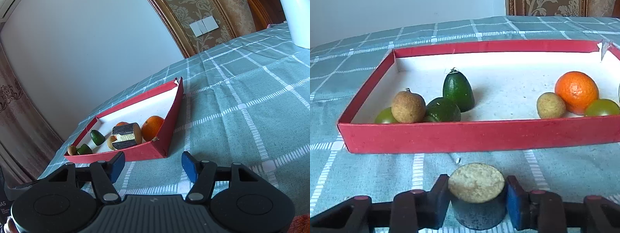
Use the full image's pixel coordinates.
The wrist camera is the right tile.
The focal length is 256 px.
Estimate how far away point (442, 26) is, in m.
0.595
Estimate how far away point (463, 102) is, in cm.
25.0
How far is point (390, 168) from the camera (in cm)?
19.7
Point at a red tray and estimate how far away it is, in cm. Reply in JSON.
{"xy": [504, 134], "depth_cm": 19.3}
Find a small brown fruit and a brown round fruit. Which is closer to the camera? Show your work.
Small brown fruit: at (551, 106), depth ~ 22.0 cm
Brown round fruit: at (408, 107), depth ~ 18.5 cm
Depths: 18.5 < 22.0
Closer: brown round fruit
